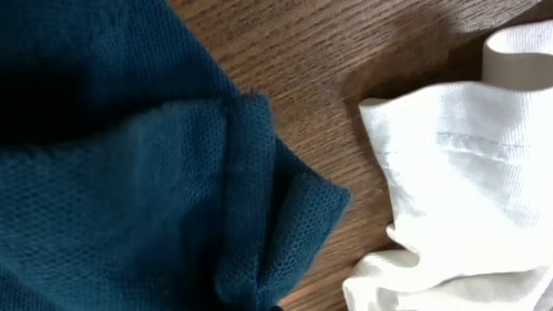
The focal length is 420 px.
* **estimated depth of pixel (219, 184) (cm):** 8.8
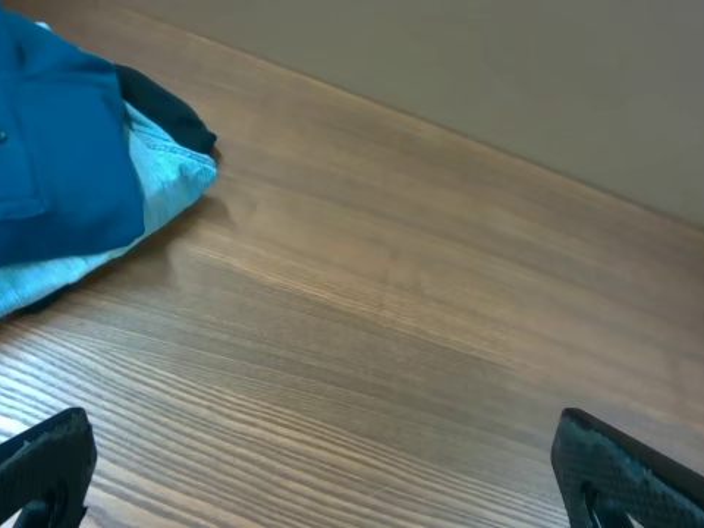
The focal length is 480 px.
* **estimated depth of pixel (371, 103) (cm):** 72.2
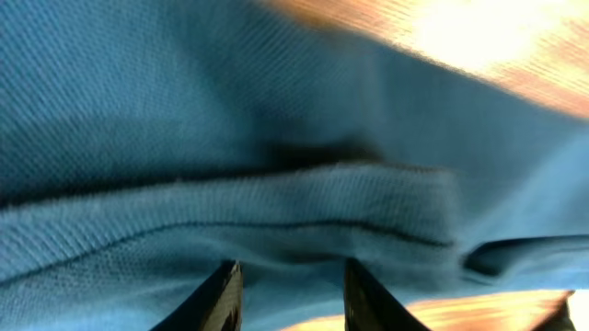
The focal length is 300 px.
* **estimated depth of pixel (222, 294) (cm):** 7.1
